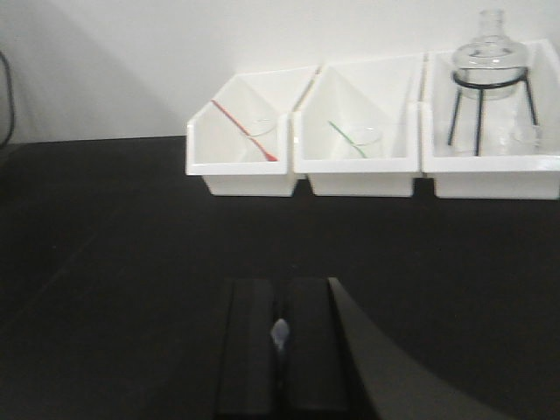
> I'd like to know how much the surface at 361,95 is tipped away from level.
75 degrees.
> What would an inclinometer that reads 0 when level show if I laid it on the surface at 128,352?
0 degrees.
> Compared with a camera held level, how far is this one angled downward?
34 degrees.
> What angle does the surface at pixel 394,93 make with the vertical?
5 degrees.
